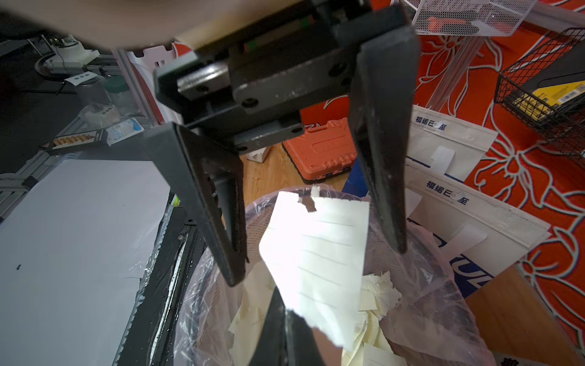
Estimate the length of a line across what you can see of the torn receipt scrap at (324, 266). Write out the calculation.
Real size ≈ 4.5 cm
Endpoints: (263, 260), (362, 270)
Size in pixels = √((362 − 263)² + (270 − 260)²) = 100 px
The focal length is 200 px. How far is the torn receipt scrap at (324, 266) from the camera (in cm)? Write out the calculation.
Distance from the camera = focal length × real size ÷ size in pixels = 200 × 4.5 ÷ 100 = 9.0 cm
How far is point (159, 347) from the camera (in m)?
0.35
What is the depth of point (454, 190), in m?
0.28
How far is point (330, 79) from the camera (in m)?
0.09
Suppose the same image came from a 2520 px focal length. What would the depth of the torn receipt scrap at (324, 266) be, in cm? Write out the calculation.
Distance from the camera = focal length × real size ÷ size in pixels = 2520 × 4.5 ÷ 100 = 113.4 cm
